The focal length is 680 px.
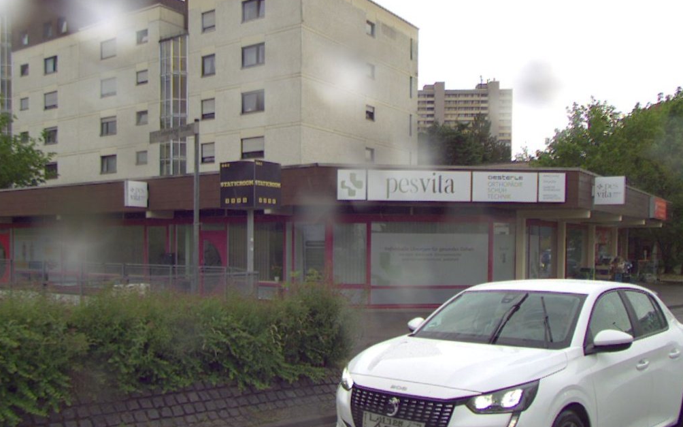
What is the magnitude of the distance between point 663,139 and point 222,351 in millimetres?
40550

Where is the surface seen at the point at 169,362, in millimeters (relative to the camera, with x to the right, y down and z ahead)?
(-1614, 1349, 6154)

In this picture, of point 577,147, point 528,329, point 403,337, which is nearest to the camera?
point 403,337

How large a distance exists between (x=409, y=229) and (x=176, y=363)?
14.9 m

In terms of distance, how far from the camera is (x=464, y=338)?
533 cm

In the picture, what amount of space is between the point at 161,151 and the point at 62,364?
4152 centimetres

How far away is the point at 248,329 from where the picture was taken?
22.9ft

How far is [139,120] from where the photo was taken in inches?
1838

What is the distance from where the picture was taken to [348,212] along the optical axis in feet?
65.9

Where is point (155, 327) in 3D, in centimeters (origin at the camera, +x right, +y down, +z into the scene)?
(-172, 101, 605)

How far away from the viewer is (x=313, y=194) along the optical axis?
18.8m

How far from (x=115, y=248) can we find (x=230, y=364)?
65.3ft

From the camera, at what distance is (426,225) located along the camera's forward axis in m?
20.9

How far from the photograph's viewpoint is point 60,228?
87.5ft

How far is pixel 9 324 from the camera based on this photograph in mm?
5103

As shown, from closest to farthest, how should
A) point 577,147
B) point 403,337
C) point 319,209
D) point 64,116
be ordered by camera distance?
1. point 403,337
2. point 319,209
3. point 577,147
4. point 64,116

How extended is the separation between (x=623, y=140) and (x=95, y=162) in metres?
35.1

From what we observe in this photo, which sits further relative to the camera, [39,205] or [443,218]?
[39,205]

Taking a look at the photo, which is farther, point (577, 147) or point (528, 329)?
point (577, 147)

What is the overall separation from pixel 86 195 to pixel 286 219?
8379 millimetres

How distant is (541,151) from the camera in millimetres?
47619

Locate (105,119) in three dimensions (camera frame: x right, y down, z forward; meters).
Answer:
(-17.37, -6.71, 48.40)

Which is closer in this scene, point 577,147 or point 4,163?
point 4,163
